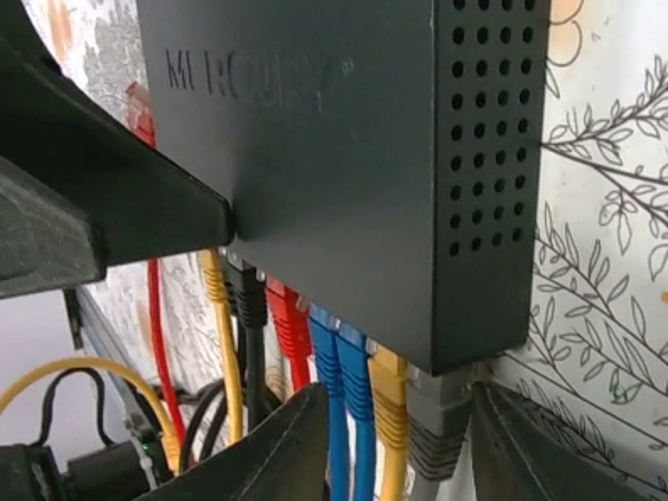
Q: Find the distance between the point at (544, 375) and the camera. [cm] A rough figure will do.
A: 13 centimetres
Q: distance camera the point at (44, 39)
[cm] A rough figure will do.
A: 54 centimetres
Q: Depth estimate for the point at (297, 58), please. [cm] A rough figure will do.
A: 14 centimetres
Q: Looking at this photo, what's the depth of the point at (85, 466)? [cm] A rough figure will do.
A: 45 centimetres
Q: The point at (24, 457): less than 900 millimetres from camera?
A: yep
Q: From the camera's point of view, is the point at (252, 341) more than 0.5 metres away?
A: nope
